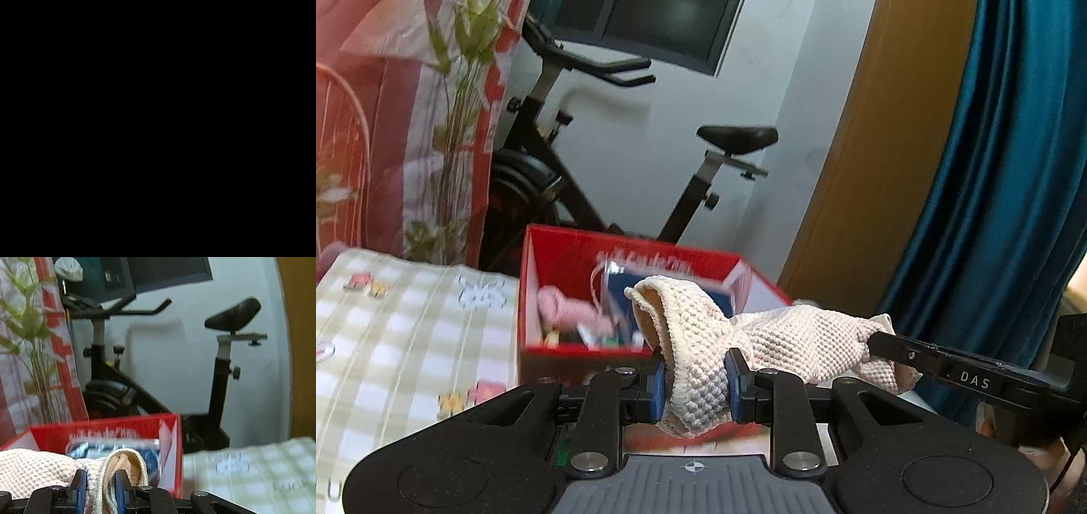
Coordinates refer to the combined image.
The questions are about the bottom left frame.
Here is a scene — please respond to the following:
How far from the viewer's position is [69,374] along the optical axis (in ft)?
3.488

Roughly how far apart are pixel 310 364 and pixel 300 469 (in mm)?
282

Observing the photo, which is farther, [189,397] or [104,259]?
[104,259]

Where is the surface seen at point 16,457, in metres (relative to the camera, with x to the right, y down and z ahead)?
(-0.095, 0.048, 0.148)

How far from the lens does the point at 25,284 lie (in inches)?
33.83

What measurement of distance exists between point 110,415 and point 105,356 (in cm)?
28.7

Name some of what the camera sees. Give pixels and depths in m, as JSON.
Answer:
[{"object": "plant", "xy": [31, 332], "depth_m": 0.884}, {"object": "red box", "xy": [51, 432], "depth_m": 0.461}, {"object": "cloth", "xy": [17, 472], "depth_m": 0.141}]

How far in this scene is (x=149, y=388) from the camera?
4.679ft

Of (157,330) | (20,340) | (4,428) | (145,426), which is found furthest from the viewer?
(157,330)

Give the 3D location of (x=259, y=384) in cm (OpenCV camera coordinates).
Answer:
(51.3, -1.7, 120.3)

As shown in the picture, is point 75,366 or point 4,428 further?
point 75,366

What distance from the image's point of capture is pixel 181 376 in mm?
1345

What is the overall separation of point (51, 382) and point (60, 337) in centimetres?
20.8

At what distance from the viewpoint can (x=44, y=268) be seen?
37.30 inches

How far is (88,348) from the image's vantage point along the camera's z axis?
3.911ft

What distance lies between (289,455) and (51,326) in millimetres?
966

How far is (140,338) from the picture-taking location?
4.559 feet

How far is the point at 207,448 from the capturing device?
108.6 centimetres
